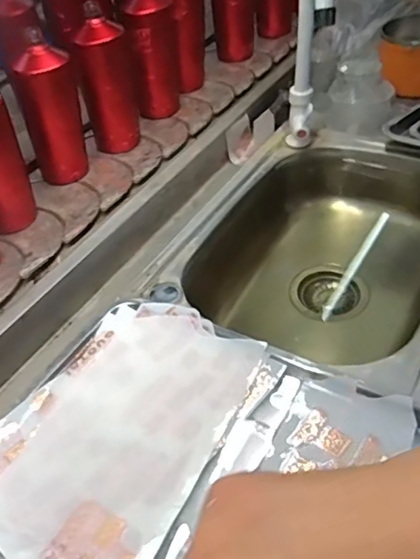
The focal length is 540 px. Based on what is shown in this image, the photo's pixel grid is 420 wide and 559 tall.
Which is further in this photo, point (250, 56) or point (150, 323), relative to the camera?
point (250, 56)

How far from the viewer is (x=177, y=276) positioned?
0.67 m

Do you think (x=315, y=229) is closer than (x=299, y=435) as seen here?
No

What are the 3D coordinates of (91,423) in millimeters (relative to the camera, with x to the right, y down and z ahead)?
(-116, 141, 523)

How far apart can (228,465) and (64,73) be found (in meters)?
0.55

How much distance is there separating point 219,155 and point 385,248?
29.6cm

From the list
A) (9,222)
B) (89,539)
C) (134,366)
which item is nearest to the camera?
(89,539)

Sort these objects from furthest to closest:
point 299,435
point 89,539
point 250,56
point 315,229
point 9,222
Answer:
1. point 250,56
2. point 315,229
3. point 9,222
4. point 299,435
5. point 89,539

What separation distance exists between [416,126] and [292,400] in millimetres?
505

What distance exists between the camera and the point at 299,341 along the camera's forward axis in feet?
2.33

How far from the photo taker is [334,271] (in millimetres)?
788

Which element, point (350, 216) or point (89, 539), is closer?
point (89, 539)

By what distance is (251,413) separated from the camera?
1.682 feet

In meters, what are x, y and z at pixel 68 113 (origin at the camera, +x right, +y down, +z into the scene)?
(-0.200, -0.236, 0.752)

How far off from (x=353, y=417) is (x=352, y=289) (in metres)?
0.30

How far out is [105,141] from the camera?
84.8 cm

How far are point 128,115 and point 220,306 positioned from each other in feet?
1.14

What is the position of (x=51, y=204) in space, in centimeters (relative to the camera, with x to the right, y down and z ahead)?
(-23.2, -11.0, 77.2)

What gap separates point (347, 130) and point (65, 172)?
0.46 meters

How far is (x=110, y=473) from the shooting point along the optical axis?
0.48 meters

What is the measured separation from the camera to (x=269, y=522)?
156 mm

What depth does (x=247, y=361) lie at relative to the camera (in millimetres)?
549

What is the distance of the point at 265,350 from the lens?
55.3 centimetres
